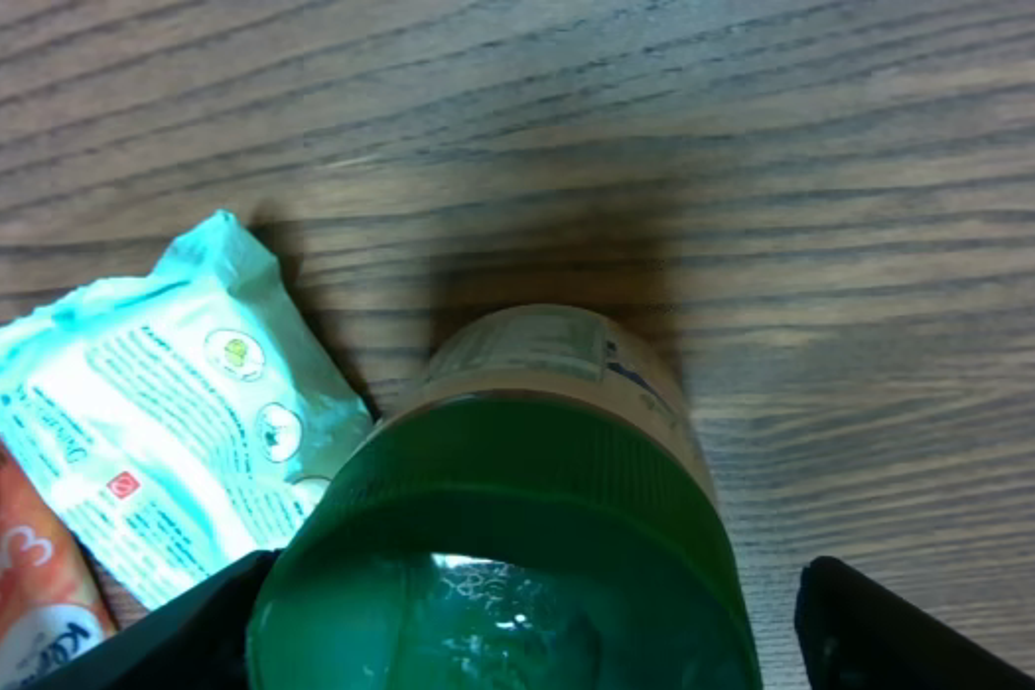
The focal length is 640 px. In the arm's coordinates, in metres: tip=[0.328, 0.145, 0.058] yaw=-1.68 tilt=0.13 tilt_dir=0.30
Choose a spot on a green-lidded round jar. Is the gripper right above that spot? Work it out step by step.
Green-lidded round jar: pixel (505, 578)
Spot straight below the gripper: (565, 414)
Offset right in the image ≈ -0.003 m
Offset up in the image ≈ 0.020 m, after correcting for the viewing angle (in raw pixels, the point is below the landing spot)
Image right, in the arm's axes = (cos(yaw), sin(yaw)) = (cos(-1.68), sin(-1.68)) = (-0.109, -0.994)
Image up, in the arm's axes = (-sin(yaw), cos(yaw)) = (0.994, -0.109)
Move = offset right × image right + offset up × image up = -0.003 × (-0.109, -0.994) + 0.020 × (0.994, -0.109) = (0.020, 0.001) m
New position = tip + move = (0.328, 0.145) + (0.020, 0.001) = (0.348, 0.146) m
Distance to move = √(0.020² + 0.001²) = 0.02002 m
Lined up (within 0.02 m)? 0.02002 ≥ 0.02, so no
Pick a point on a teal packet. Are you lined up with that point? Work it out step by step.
Teal packet: pixel (172, 407)
Spot straight below the gripper: (565, 414)
Offset right in the image ≈ -0.083 m
Offset up in the image ≈ 0.009 m
Image right, in the arm's axes = (cos(yaw), sin(yaw)) = (cos(-1.68), sin(-1.68)) = (-0.109, -0.994)
Image up, in the arm's axes = (-sin(yaw), cos(yaw)) = (0.994, -0.109)
Move = offset right × image right + offset up × image up = -0.083 × (-0.109, -0.994) + 0.009 × (0.994, -0.109) = (0.018, 0.082) m
New position = tip + move = (0.328, 0.145) + (0.018, 0.082) = (0.346, 0.227) m
Distance to move = √(0.018² + 0.082²) = 0.084 m
Lined up (within 0.02 m)? 0.084 ≥ 0.02, so no
